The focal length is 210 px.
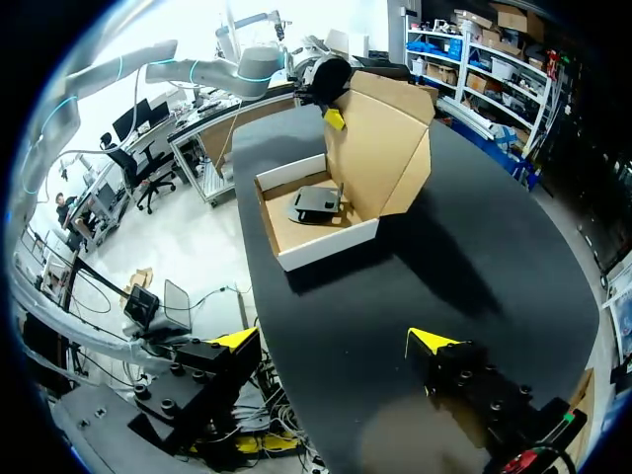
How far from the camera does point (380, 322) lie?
244 millimetres

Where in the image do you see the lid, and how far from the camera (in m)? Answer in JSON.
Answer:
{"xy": [380, 148], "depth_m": 0.250}

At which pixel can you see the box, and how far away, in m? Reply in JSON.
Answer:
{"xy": [326, 242], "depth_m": 0.273}

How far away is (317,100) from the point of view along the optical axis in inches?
12.34

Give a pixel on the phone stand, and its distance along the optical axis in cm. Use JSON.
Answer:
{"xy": [316, 202], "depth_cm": 33.3}

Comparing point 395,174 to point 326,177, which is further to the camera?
point 326,177

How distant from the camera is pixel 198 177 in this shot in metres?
1.844

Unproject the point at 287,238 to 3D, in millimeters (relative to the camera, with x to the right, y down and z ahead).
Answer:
(-68, -23, 324)

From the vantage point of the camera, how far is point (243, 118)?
1140 mm

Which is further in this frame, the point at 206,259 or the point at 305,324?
the point at 206,259

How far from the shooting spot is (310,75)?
28.8cm

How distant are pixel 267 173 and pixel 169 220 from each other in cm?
186.5

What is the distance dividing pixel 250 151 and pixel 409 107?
1.522ft

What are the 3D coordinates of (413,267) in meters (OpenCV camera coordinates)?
(0.118, 0.020, 0.282)

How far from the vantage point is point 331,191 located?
0.348 m

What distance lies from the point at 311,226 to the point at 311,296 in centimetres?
11.9

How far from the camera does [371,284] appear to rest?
0.273 metres

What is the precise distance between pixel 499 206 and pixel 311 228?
16.01 inches

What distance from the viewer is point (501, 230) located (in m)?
0.306

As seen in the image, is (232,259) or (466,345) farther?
(232,259)
